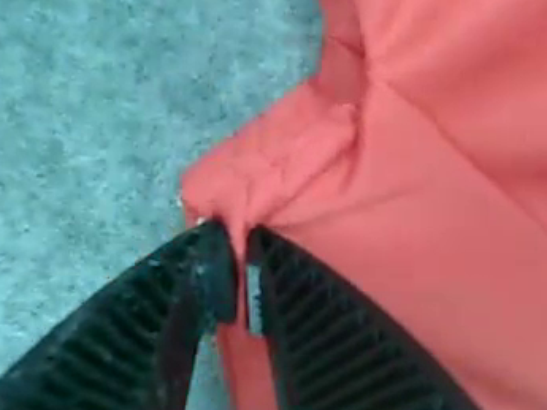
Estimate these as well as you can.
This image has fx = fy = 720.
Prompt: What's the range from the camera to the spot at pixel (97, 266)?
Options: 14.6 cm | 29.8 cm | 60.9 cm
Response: 14.6 cm

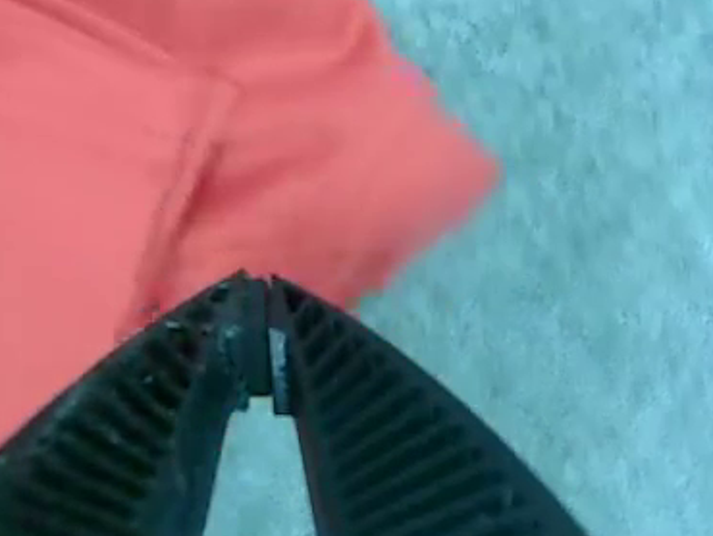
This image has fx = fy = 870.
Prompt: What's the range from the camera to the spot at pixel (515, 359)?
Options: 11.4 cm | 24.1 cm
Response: 24.1 cm

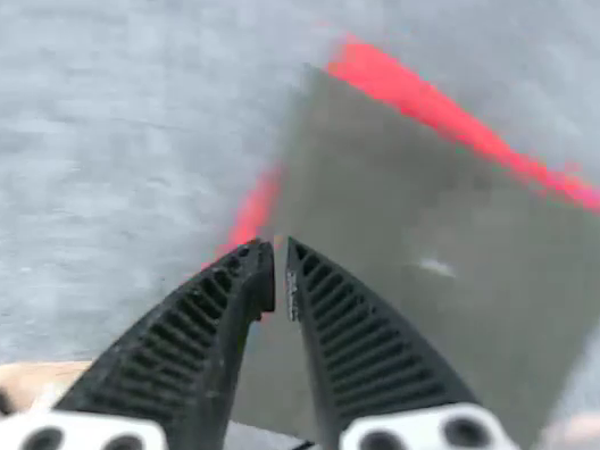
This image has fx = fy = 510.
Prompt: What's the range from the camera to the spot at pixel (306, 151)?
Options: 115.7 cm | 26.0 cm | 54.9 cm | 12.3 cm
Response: 26.0 cm

